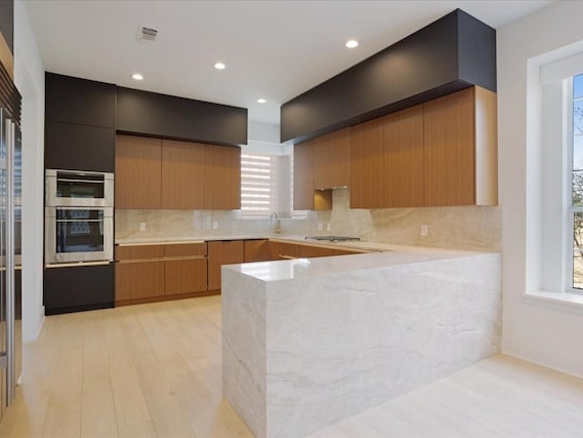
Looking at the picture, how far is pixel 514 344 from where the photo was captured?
2962 mm

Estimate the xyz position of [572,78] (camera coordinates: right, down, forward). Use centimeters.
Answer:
(227, -114, 286)

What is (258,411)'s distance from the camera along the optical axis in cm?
181

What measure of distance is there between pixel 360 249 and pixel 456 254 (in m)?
0.99

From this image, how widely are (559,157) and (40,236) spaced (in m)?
4.95

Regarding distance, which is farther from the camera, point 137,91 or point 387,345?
point 137,91

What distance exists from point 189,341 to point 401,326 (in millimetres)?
1962

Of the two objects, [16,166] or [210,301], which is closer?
[16,166]

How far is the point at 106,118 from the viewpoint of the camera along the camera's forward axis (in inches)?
164

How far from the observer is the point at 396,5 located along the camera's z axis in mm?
2705

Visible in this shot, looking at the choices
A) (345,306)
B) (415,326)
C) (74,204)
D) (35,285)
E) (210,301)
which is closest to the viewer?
(345,306)

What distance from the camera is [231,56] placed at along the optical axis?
3.56 m

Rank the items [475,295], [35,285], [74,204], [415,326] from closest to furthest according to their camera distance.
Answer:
[415,326] < [475,295] < [35,285] < [74,204]

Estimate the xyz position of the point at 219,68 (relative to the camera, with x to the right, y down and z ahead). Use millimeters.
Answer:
(-801, -1674, 3820)

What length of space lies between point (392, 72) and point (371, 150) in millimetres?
843

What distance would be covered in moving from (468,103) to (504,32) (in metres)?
0.72

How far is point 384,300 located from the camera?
220 centimetres

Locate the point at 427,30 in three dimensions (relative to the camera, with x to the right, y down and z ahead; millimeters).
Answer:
(1156, -1604, 2975)

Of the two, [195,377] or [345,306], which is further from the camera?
[195,377]

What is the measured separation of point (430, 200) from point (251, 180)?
3427 millimetres

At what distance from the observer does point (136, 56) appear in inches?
139

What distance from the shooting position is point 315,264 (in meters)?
2.25

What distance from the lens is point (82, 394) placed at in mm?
2228
